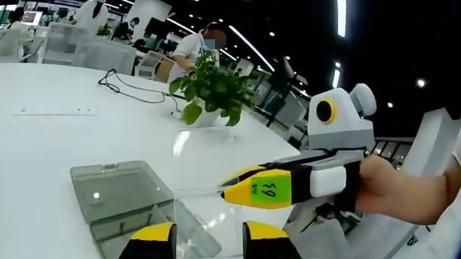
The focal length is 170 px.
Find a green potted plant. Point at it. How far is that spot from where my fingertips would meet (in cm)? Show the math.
Where the fingertips would meet: pixel (212, 228), depth ~ 11.6 cm
Green potted plant: pixel (216, 93), depth ~ 63.0 cm
Forward = object depth - fingertip depth = 63.0 - 11.6 = 51.4 cm
Right of the fingertips ~ 2.8 cm
Down from the fingertips ~ -26.3 cm
Distance = sqrt(forward**2 + right**2 + down**2) = sqrt(51.4**2 + 2.8**2 + (-26.3)**2) = 57.8 cm
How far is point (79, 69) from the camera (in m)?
0.704
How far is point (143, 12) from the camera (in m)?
3.799
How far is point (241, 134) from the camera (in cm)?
101.1
